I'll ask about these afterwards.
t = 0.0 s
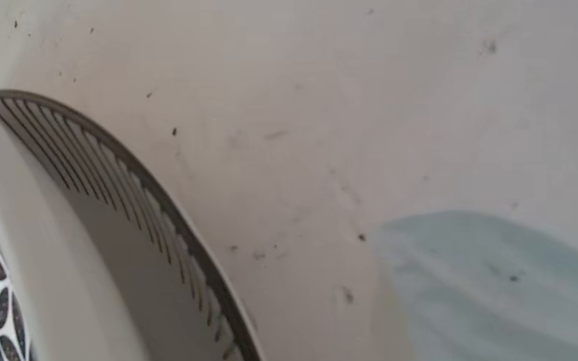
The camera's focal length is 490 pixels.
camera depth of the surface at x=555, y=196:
100 mm
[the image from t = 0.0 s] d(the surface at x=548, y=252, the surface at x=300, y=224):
49 mm
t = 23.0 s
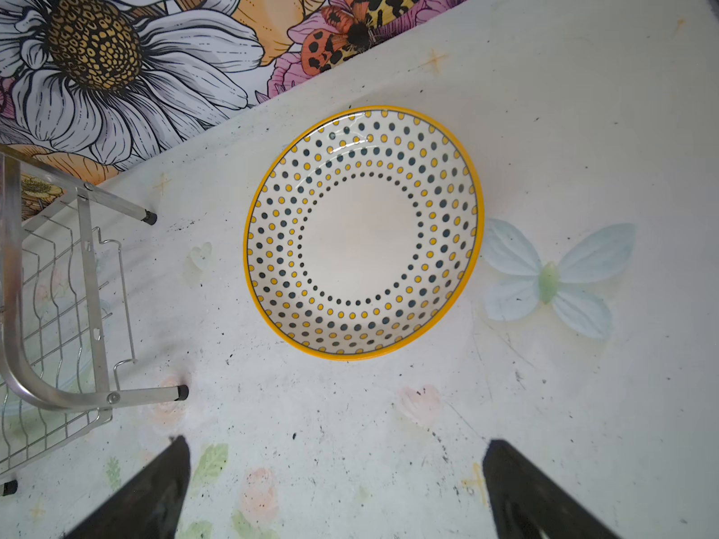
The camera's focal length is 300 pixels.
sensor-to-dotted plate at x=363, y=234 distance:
276 mm
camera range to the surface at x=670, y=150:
255 mm
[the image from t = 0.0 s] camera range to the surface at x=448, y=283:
106 mm
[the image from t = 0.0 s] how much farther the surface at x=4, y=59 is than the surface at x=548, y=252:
87 mm
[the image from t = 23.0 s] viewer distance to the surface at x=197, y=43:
328 mm
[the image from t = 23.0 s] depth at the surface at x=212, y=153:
399 mm
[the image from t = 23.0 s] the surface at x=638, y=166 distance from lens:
258 mm
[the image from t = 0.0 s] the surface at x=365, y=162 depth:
116 mm
